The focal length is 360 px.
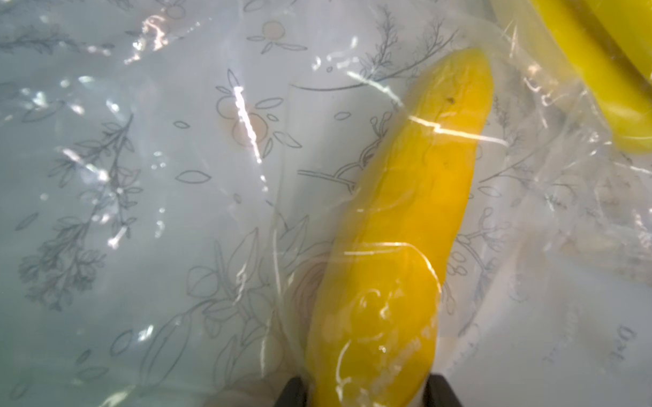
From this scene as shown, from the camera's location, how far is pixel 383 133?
14.1cm

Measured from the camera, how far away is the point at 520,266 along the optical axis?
140mm

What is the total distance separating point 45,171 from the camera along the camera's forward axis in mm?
111

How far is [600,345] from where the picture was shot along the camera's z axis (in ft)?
0.455

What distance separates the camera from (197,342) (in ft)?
0.355

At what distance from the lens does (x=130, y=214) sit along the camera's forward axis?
0.113 meters

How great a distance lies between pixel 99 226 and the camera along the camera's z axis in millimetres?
111

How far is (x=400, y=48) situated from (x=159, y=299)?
0.129 metres

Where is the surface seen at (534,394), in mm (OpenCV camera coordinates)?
(76, 65, 126)

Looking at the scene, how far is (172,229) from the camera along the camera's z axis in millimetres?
115

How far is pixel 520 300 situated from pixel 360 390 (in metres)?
0.085

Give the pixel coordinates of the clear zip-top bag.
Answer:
(153, 104)

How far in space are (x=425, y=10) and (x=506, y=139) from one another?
6.8 cm

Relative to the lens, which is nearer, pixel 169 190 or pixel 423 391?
pixel 423 391

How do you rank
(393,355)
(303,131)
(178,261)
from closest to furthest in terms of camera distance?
(393,355) → (178,261) → (303,131)

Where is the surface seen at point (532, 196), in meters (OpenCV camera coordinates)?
(0.091, -0.003, 0.151)

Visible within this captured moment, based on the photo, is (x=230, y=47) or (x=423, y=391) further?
(x=230, y=47)

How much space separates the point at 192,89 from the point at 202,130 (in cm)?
1.5
